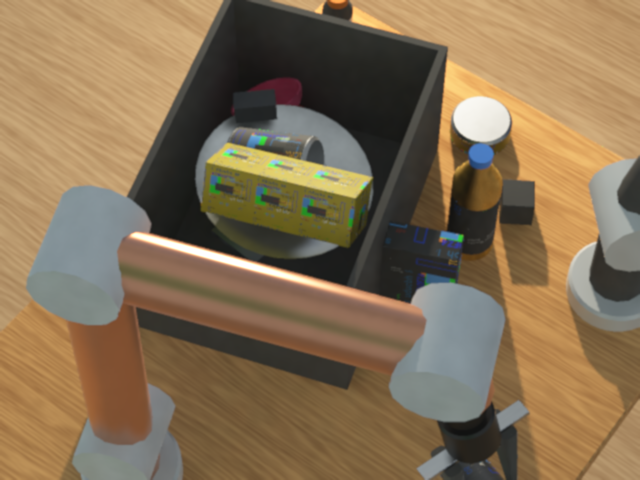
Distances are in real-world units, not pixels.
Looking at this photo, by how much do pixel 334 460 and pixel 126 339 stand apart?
0.436m

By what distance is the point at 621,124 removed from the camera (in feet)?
11.453

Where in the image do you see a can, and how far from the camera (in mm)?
(480, 124), 2277 mm

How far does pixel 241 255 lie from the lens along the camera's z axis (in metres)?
2.195

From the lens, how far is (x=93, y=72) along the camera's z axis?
357.0 cm

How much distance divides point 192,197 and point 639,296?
60.9 cm

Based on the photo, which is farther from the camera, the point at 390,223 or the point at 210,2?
the point at 210,2

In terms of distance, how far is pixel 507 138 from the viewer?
227.9 centimetres

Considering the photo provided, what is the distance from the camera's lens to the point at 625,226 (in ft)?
6.440

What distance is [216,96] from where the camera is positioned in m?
2.217

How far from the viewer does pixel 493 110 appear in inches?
90.16

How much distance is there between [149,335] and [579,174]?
0.630 metres

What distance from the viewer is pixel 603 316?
211.2cm

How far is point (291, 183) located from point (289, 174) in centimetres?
2.4

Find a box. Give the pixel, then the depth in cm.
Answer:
[286, 194], 197.2 cm

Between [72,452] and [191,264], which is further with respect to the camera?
[72,452]

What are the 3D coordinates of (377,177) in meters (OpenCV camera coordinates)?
(0.079, -0.086, 2.268)

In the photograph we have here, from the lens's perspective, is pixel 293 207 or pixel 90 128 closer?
pixel 293 207

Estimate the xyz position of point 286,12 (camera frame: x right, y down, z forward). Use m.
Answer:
(-0.044, -0.296, 2.150)
